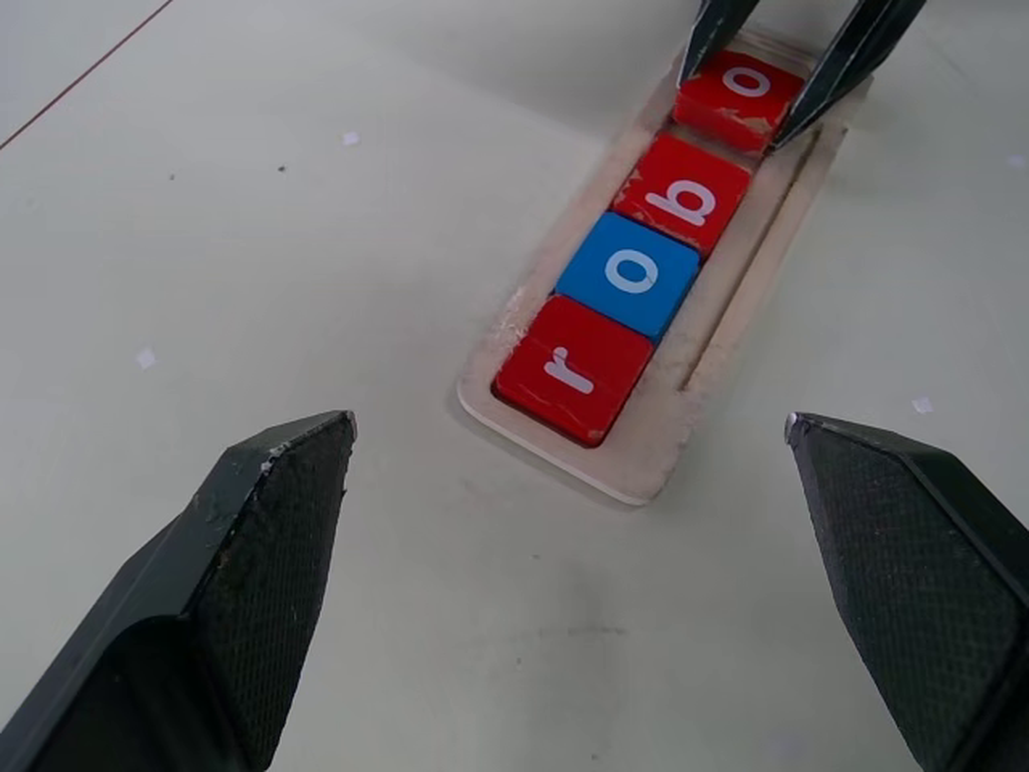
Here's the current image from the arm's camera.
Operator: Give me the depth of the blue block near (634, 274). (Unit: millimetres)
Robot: Roughly 176 millimetres.
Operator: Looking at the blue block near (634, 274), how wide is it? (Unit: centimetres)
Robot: It measures about 3 centimetres.
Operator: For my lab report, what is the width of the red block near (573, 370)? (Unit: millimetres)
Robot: Roughly 31 millimetres.
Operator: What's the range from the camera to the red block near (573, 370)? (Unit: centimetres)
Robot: 16 centimetres.
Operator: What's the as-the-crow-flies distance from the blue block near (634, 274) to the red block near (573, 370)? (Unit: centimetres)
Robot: Looks like 3 centimetres.
